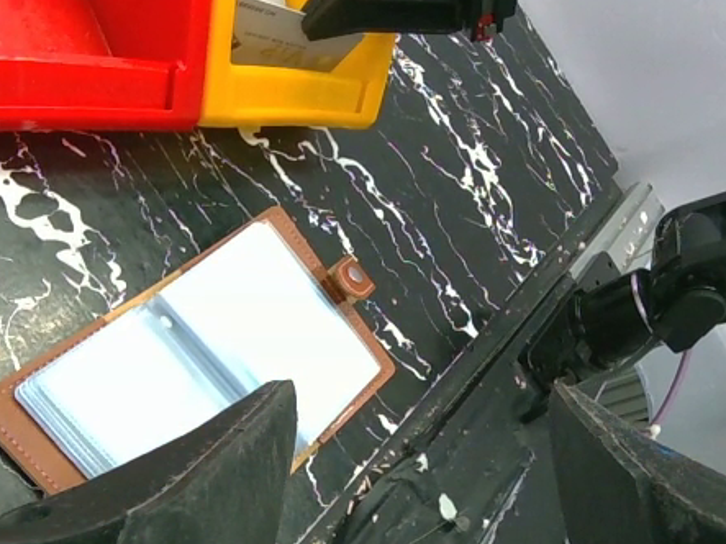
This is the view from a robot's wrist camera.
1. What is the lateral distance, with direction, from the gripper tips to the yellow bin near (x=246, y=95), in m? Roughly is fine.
Roughly 0.09 m to the left for the yellow bin near (x=246, y=95).
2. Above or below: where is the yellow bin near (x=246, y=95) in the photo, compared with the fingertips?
The yellow bin near (x=246, y=95) appears above the fingertips in the photo.
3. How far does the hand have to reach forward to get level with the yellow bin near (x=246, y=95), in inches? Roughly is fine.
8 in forward.
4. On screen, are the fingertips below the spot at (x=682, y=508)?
No.
